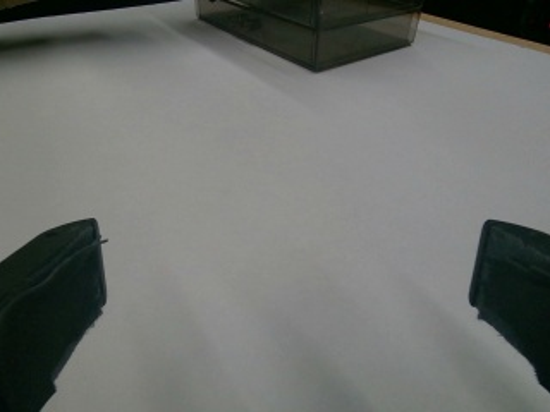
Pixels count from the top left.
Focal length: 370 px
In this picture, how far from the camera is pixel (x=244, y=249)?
About 16.9 centimeters.

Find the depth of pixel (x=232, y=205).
About 19.3 centimeters.

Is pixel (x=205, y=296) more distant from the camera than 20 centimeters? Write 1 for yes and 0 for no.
0

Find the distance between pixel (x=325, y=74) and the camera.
About 33.1 centimeters.

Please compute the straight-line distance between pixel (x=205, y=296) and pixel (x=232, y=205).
About 5.7 centimeters.

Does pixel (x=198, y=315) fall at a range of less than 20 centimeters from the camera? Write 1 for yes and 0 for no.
1

